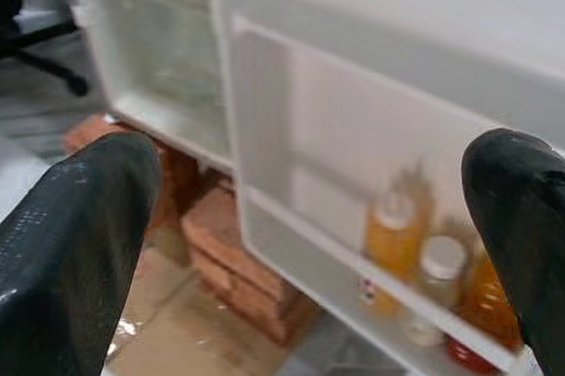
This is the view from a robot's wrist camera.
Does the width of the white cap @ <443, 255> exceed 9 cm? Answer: No
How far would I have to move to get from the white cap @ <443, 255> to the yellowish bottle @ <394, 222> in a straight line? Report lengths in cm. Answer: About 5.4 cm
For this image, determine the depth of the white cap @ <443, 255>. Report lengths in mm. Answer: About 469 mm
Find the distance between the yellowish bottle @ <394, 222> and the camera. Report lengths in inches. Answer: About 19.0 in
